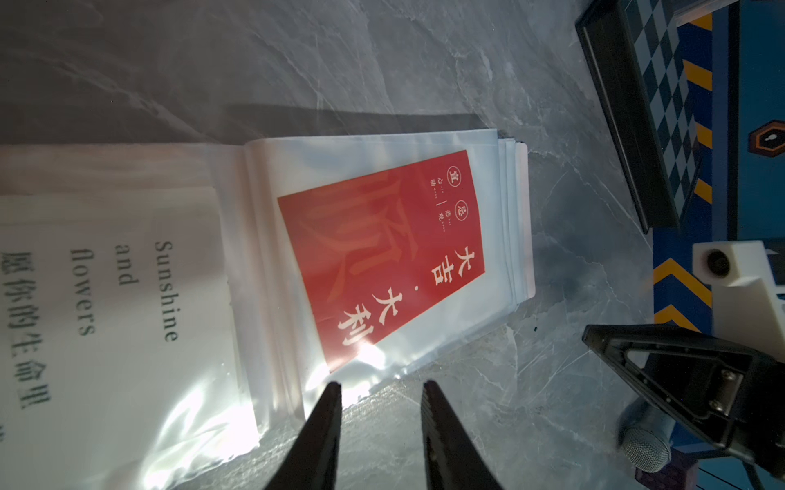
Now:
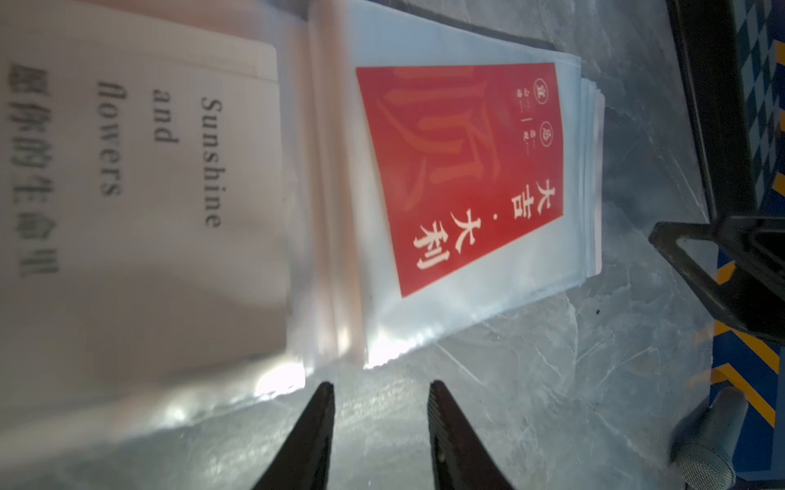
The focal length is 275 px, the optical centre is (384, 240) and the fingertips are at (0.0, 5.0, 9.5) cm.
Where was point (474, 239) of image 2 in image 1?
[397, 310]
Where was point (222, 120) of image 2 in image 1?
[173, 256]
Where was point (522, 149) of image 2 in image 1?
[438, 228]
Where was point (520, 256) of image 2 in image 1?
[446, 309]
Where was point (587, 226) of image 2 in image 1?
[516, 264]
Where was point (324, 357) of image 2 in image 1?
[277, 413]
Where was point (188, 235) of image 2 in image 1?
[152, 352]
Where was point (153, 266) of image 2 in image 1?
[125, 380]
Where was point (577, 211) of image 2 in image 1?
[503, 255]
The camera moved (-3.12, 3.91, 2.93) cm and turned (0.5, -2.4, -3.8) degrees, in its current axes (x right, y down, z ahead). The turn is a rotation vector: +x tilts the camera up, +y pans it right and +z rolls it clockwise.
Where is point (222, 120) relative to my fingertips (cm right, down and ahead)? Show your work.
Match in image 1: (173, 256)
Lens distortion: small
With the camera's turn undone = (173, 256) rotated by (-0.5, 2.4, 3.8) degrees = (190, 245)
Shift in y = 245 - 120 = 125 px
Pixels from centre = 245 - 240 = 5 px
Depth = (focal length × move down - pixels from centre × move ahead) / shift = (275 × 3.91 - 5 × 2.93) / 125 = (1075.25 - 14.65) / 125 = 1060.6 / 125 = 8.5 cm
Right of the camera ≈ -5.0 cm
Down from the camera ≈ -3.5 cm
Offset = (right, down, depth) - fingertips = (-5.0, -3.5, 8.5) - (0.0, 5.0, 9.5) = (-5.0, -8.5, -1.0) cm
Is that point where the fingertips would close? no
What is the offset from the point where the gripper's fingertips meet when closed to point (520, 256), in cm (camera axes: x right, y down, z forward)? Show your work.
Match in image 1: (446, 309)
Lens distortion: small
With the camera's turn undone = (446, 309) rotated by (-0.5, 2.4, 3.8) degrees = (454, 317)
Shift in x = 454 - 520 = -66 px
Pixels from centre = 454 - 384 = 70 px
Depth = (focal length × move right - pixels from centre × move ahead) / shift = (275 × (-3.12) - 70 × 2.93) / (-66) = (-858 - 205.1) / (-66) = -1063.1 / (-66) = 16.1 cm
Right of the camera = (x - centre x) × depth / focal length = (520 - 384) × 16.1 / 275 = 8.0 cm
Down from the camera = (y - centre y) × depth / focal length = (256 - 240) × 16.1 / 275 = 0.9 cm
Offset = (right, down, depth) - fingertips = (8.0, 0.9, 16.1) - (0.0, 5.0, 9.5) = (8.0, -4.1, 6.6) cm
Is that point where the fingertips would close? no
